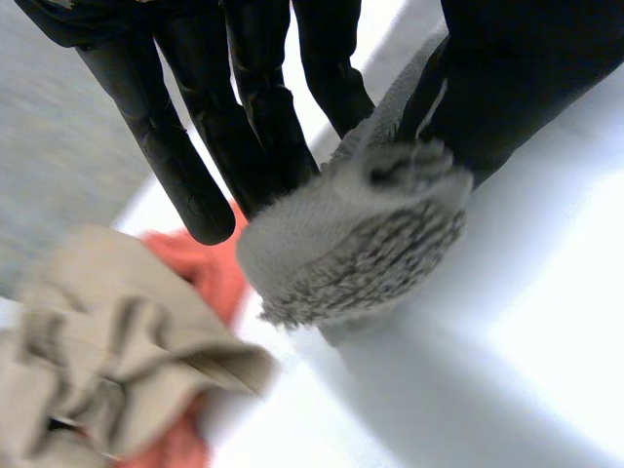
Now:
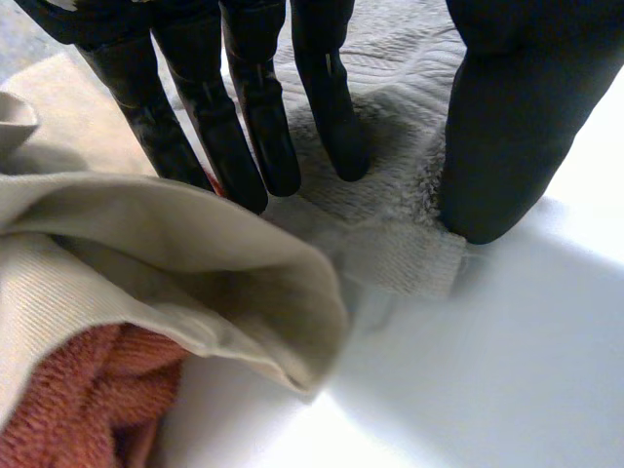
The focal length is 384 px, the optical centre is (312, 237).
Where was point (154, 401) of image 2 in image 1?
[200, 404]
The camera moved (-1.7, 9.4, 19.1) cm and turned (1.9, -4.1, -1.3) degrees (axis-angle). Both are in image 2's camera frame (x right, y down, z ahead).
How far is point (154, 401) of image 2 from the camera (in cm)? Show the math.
Match in image 1: (200, 404)
Lens distortion: small
Corrected for the turn = (200, 404) rotated by (-1.9, 4.1, 1.3) degrees = (224, 414)
Parallax in x = 224 - 154 = 70 px
Pixels from centre = 224 - 312 = -88 px
Depth = (focal length · move right - pixels from centre · move ahead) / parallax = (384 · (-1.7) - (-88) · 19.1) / 70 = (-652.8 - (-1680.8)) / 70 = 1028 / 70 = 14.7 cm
